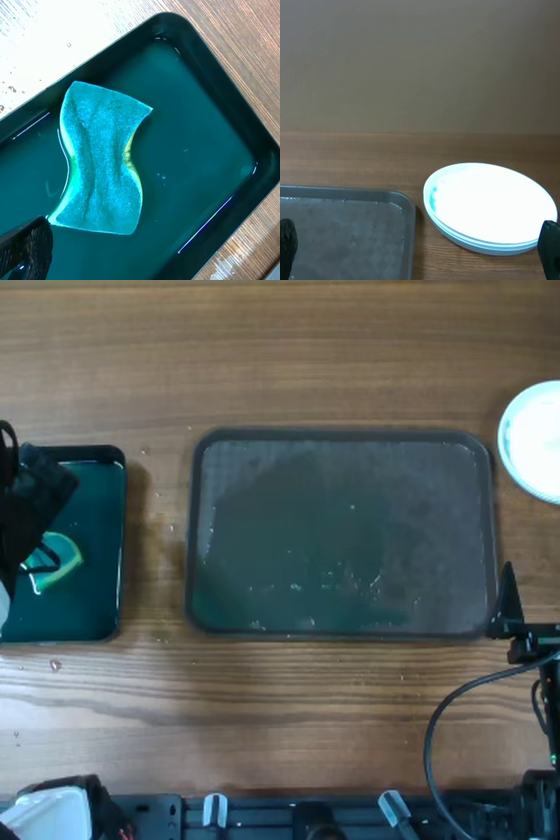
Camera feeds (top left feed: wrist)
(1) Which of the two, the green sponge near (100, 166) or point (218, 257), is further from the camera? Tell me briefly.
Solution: It's point (218, 257).
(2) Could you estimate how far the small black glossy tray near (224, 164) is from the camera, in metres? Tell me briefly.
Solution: Maybe 0.253 m.
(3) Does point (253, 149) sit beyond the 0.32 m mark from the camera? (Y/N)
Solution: N.
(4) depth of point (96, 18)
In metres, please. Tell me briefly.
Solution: Its depth is about 0.242 m.
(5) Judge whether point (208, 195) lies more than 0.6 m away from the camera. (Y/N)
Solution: N.
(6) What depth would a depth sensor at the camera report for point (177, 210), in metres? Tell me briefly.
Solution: 0.242 m, roughly.
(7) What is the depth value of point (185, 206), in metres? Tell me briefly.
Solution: 0.243 m from the camera.
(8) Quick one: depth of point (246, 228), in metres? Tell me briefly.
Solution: Close to 0.256 m.
